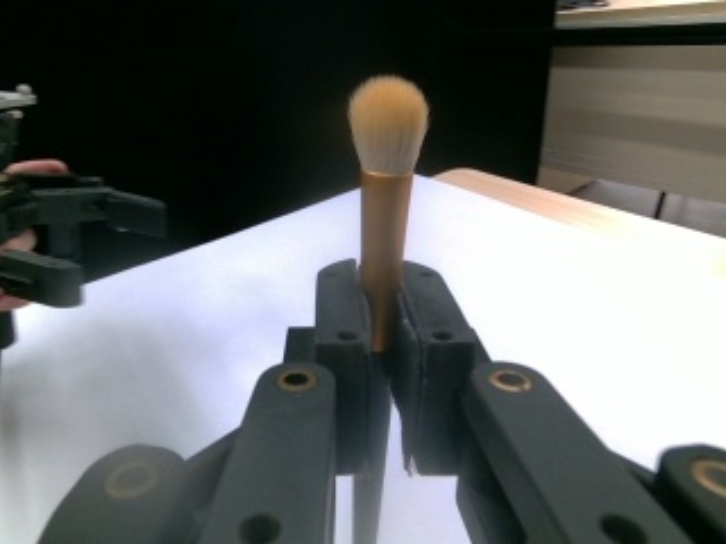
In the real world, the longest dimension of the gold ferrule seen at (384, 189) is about 3 cm.
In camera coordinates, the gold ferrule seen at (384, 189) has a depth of 8 cm.
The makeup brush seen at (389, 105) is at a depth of 7 cm.
